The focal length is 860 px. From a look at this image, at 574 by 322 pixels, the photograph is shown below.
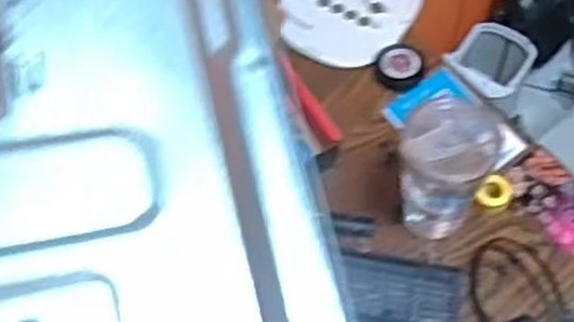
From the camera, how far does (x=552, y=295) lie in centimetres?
79.3

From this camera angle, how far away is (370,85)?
0.924 meters

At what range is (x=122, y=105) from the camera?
35.2 cm

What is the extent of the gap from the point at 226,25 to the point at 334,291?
0.397 ft

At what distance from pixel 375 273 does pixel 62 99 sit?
20.06 inches

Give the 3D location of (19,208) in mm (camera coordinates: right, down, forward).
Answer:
(-99, 17, 330)

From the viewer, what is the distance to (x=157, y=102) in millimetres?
354

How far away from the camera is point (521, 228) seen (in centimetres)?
83.7

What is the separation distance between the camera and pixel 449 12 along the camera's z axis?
1.512 m

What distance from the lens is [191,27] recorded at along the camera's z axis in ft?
1.201

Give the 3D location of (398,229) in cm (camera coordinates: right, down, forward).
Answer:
(10.9, 6.6, 83.5)

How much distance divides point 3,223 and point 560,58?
1.674m

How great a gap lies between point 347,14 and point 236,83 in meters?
0.643

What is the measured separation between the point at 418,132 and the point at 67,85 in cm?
42.1

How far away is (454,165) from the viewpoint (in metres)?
0.726

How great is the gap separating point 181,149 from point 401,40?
64.9 centimetres

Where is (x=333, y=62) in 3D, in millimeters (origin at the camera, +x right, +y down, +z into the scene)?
(51, -109, 935)

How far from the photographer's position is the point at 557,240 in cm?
82.9
